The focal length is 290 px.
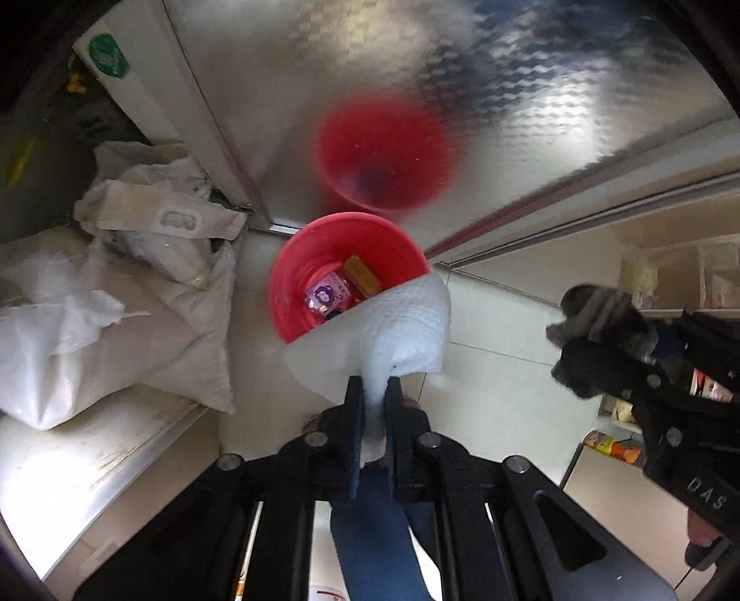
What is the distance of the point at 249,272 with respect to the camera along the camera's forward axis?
0.54m

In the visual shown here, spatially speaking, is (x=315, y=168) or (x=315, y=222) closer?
(x=315, y=168)

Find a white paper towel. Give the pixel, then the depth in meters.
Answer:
(393, 324), 0.124 meters

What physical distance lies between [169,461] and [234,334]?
30.5cm

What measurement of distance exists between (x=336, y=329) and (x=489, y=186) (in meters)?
0.20

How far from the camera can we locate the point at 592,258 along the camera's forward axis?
0.29 m

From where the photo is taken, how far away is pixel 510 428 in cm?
69.1

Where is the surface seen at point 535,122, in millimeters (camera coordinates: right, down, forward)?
(102, -119, 127)

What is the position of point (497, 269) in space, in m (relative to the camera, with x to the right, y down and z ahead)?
(0.237, -0.079, 0.504)

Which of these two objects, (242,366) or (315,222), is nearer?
(315,222)

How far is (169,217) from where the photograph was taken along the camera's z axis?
27.3 centimetres

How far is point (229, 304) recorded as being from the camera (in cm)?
42.3

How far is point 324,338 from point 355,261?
418 millimetres

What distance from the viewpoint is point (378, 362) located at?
116 millimetres

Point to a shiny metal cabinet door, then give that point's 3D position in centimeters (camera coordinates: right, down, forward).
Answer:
[463,93], at (5.3, -12.9, 12.5)

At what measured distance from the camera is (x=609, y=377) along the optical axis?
72 millimetres

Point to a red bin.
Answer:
(296, 273)

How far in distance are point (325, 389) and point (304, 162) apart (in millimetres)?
234

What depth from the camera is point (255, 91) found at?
14.2cm

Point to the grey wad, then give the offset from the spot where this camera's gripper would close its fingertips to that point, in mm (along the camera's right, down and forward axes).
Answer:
(597, 319), offset (82, -31, -50)

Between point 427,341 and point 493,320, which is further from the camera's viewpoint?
point 493,320
